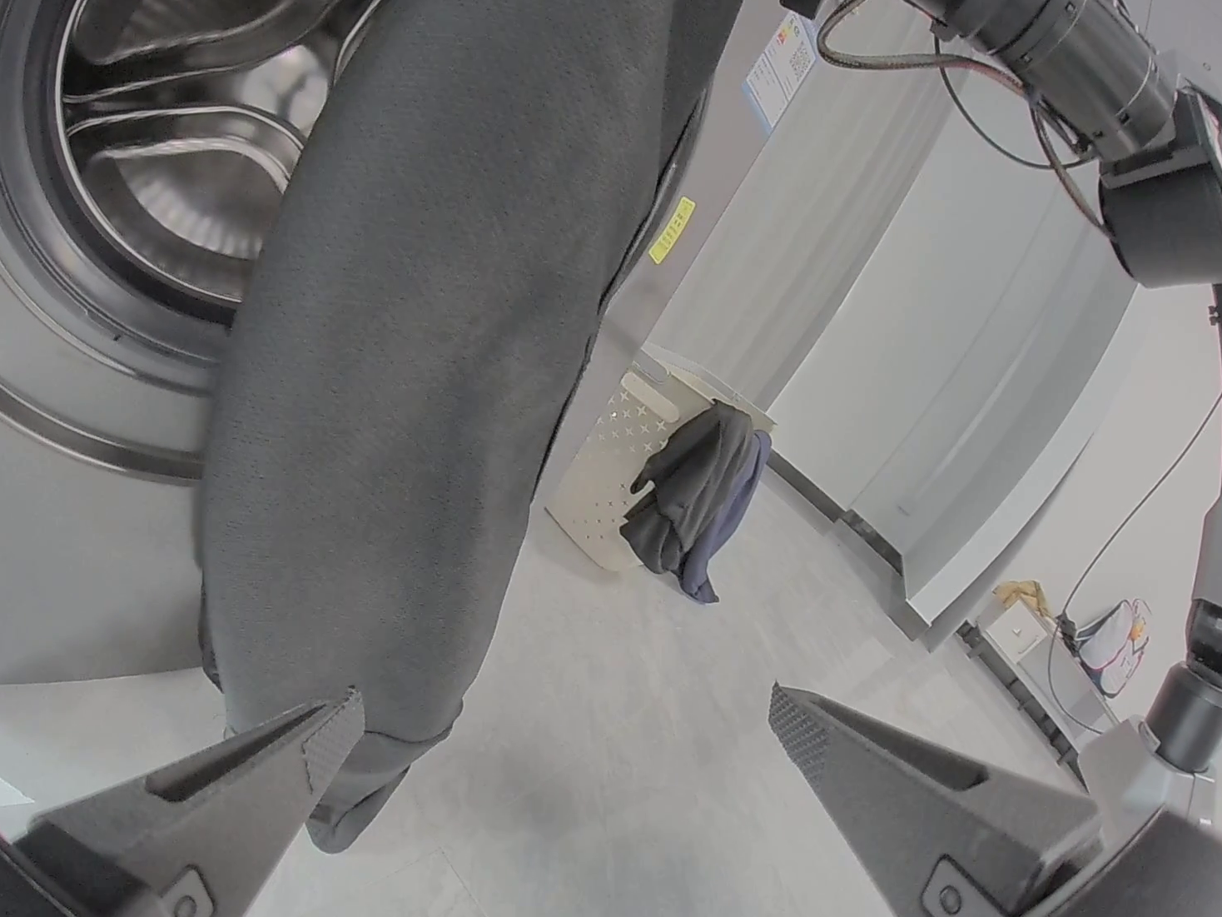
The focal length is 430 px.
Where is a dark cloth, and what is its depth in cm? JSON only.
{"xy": [694, 473], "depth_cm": 56.4}
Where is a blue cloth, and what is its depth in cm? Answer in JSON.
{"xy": [694, 570], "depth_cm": 76.9}
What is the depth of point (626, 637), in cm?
63.2
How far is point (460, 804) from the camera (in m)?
0.331
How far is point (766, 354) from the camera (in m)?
1.796
